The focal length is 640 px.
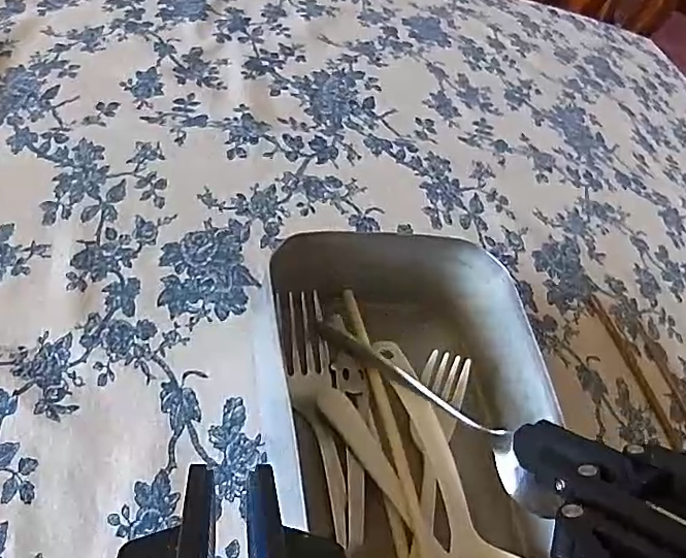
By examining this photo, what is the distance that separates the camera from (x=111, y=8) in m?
0.490

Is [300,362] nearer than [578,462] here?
No

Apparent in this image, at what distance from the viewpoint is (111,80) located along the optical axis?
41.9 centimetres

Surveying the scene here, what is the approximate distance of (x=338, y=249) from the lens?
30.2 cm

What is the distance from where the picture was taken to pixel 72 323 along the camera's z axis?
0.941 ft

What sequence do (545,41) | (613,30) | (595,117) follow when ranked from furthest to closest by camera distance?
(613,30) > (545,41) > (595,117)

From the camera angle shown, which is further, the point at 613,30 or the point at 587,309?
the point at 613,30

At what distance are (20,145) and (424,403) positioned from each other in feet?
0.926

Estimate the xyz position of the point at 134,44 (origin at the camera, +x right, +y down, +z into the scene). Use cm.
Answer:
(-15.7, -18.7, 45.6)

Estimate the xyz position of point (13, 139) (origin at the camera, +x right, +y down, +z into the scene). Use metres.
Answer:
(-0.202, -0.091, 0.352)

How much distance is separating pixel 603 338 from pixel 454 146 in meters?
0.176

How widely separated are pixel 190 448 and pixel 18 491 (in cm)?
7.8

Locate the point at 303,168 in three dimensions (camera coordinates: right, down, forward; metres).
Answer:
(-0.024, -0.071, 0.403)

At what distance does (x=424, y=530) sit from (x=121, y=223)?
0.741ft

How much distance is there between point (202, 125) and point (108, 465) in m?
0.241

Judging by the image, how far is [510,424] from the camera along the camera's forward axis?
298 mm

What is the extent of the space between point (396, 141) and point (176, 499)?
0.951 ft

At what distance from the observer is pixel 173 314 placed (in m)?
0.306

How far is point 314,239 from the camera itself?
0.959 ft

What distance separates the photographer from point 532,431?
0.789ft

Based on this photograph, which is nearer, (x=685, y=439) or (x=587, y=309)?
(x=685, y=439)

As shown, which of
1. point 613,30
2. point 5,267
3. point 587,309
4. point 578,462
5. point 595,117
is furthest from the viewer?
point 613,30

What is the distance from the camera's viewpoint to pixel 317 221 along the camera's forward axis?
0.374m
